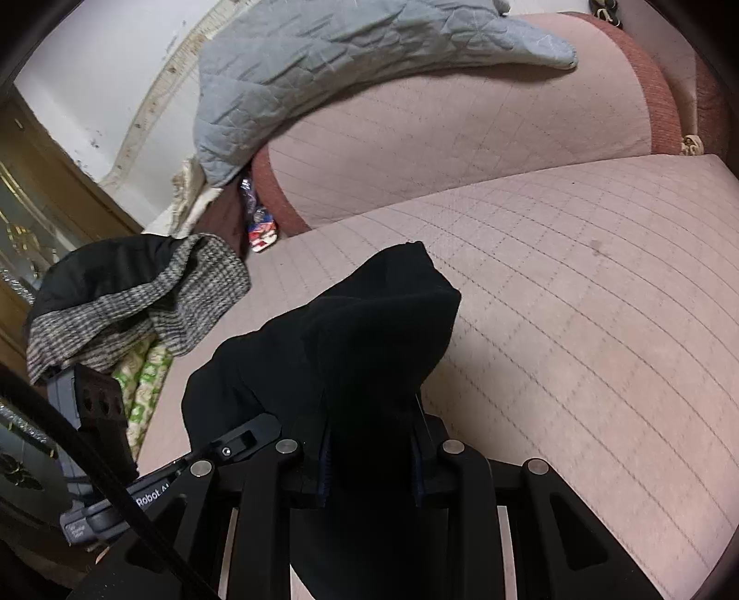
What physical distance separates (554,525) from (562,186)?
35.9 cm

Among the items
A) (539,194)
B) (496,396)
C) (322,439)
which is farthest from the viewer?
(539,194)

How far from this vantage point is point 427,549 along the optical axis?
0.294 feet

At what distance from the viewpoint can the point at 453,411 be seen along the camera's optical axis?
0.201 m

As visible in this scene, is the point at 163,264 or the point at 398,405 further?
the point at 163,264

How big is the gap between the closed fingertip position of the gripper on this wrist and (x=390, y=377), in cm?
4.0

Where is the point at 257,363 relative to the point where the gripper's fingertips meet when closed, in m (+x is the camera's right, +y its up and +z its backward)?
(-0.065, 0.010, -0.029)

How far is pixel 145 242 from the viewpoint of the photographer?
1.520 ft

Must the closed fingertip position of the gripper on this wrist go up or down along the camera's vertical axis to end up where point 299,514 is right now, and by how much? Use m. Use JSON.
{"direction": "down", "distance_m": 0.061}

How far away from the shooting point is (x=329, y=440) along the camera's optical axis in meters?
0.087

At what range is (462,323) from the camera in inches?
9.36

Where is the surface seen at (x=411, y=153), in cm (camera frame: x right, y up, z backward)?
(6.6, 24.0, -35.7)

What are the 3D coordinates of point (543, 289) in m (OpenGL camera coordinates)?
(0.153, 0.025, -0.210)

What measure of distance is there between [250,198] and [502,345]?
1.846ft

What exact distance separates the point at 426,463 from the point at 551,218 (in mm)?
288

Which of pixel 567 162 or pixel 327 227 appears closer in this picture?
pixel 567 162

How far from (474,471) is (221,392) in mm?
155

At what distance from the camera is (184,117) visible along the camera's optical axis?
59.0 cm

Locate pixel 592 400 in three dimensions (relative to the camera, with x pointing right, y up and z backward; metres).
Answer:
(0.159, -0.057, -0.146)

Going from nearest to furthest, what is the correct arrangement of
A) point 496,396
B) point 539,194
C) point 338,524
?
1. point 338,524
2. point 496,396
3. point 539,194

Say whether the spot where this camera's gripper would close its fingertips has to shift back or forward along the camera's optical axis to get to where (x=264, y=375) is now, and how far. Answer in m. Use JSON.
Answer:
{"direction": "forward", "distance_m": 0.026}

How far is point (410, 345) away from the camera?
9.3 centimetres

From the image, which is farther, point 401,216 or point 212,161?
point 212,161

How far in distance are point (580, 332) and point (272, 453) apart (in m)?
0.220

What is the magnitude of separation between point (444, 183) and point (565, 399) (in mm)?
341

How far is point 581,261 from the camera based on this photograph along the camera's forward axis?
20.0 cm

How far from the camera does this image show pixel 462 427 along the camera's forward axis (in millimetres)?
191
